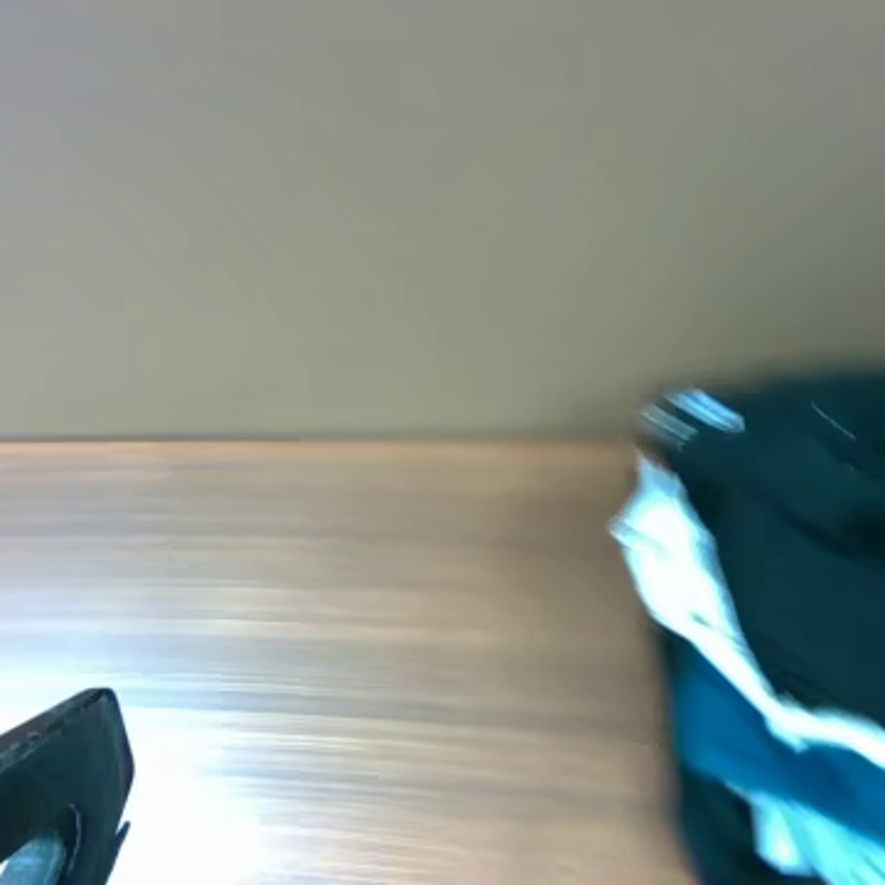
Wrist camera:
The Euclidean distance from the gripper fingertips to the black garment near [876, 495] is 34.2 cm.
